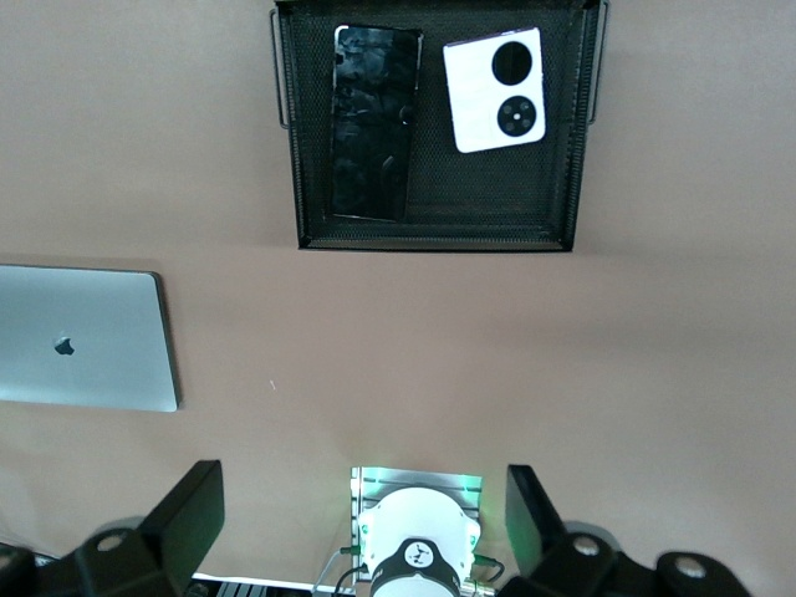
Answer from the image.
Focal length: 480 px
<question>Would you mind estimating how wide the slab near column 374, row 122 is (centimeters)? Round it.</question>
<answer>Approximately 7 cm</answer>
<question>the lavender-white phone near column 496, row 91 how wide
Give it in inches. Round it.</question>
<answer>Approximately 3 in</answer>
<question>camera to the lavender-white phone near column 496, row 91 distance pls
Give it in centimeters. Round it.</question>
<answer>Approximately 38 cm</answer>
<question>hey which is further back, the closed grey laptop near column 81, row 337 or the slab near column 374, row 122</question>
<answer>The closed grey laptop</answer>
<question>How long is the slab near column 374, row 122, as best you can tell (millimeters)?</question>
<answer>Approximately 156 mm</answer>
